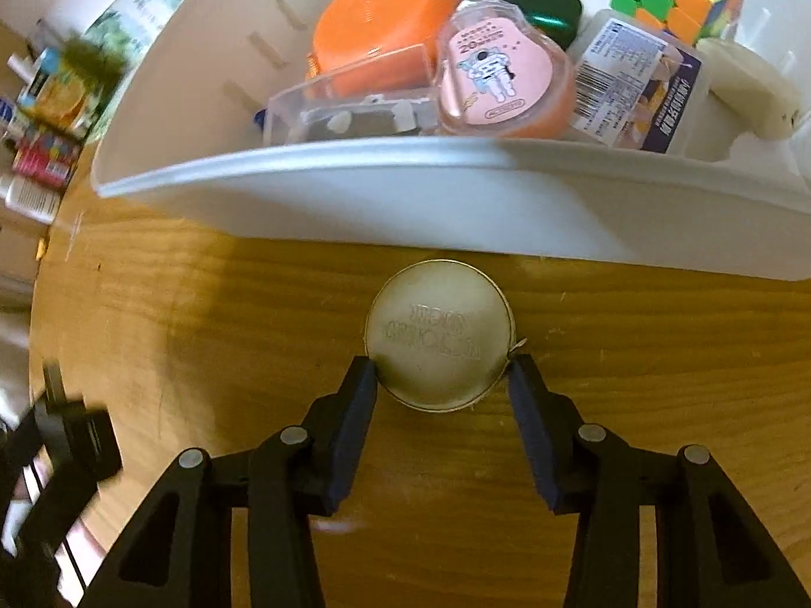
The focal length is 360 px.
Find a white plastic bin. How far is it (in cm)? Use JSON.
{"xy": [439, 150], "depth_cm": 5.7}
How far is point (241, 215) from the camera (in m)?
0.115
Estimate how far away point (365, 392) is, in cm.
10.2
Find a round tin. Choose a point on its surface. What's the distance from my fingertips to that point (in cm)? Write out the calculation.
Where the fingertips would meet: pixel (447, 370), depth ≈ 12.9 cm
Round tin: pixel (440, 333), depth ≈ 12.0 cm
Ahead = object depth − fingertip depth = 12.0 − 12.9 = -0.9 cm
Right of the fingertips ≈ -0.2 cm
Down from the fingertips ≈ -1.5 cm
Total distance = √(ahead² + right² + down²) = √((-0.9)² + (-0.2)² + (-1.5)²) = 1.8 cm
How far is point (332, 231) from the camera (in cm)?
12.9
